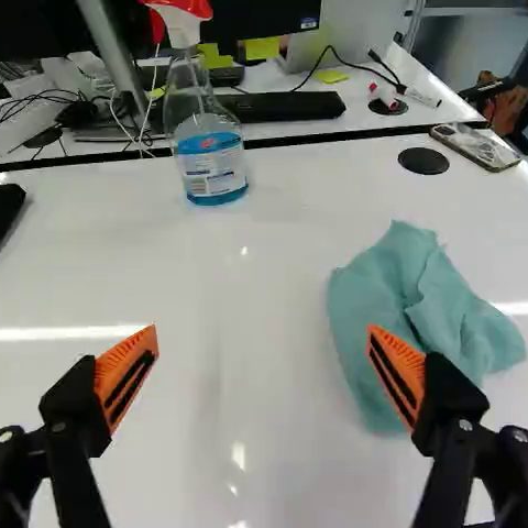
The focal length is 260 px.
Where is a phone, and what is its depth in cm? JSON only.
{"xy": [477, 145], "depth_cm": 50.1}
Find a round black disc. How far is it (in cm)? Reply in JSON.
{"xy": [424, 161], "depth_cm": 49.4}
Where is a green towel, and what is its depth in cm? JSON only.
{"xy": [404, 298], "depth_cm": 28.9}
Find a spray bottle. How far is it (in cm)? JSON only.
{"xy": [210, 165], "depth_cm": 39.6}
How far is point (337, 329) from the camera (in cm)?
29.3
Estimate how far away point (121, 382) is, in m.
0.136
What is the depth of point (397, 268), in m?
0.314
